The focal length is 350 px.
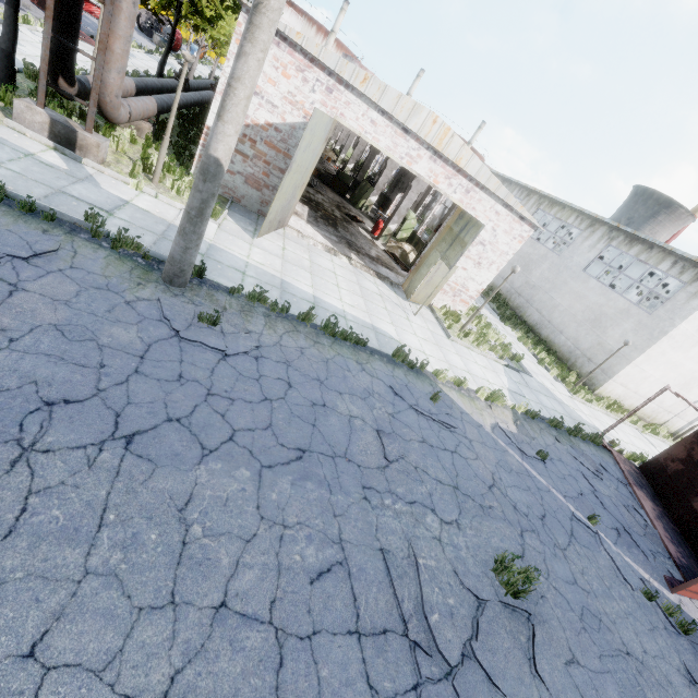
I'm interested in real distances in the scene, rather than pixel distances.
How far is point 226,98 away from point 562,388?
17853 mm

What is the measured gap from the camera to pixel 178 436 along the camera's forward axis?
15.0ft

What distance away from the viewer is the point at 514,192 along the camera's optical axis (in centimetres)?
3153

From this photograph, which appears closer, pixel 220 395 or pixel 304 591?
pixel 304 591

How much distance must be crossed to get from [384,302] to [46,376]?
400 inches

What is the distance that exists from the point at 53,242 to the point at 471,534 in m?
8.72

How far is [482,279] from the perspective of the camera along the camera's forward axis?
15695 mm

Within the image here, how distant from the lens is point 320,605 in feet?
12.9

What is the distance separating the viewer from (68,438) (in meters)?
3.85

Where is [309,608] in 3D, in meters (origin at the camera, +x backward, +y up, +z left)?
(-3.86, -2.87, 0.44)

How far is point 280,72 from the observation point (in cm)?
1045

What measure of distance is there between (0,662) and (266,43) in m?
7.22

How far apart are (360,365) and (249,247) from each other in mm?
4979

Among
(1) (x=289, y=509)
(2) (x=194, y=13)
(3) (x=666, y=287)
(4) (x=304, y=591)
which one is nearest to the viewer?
(4) (x=304, y=591)

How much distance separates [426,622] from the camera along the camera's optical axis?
4.38 metres

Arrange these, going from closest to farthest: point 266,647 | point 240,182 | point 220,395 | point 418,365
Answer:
point 266,647, point 220,395, point 418,365, point 240,182

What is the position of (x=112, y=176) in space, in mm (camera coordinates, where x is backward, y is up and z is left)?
(-8930, 4423, 6041)

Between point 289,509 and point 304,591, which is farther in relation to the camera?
point 289,509

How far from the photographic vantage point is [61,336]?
476 centimetres

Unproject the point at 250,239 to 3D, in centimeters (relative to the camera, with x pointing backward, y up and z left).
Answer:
(-1066, 335, 302)

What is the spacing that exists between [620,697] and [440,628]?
3.41 metres

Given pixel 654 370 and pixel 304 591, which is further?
pixel 654 370

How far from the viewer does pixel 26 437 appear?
3.65 metres
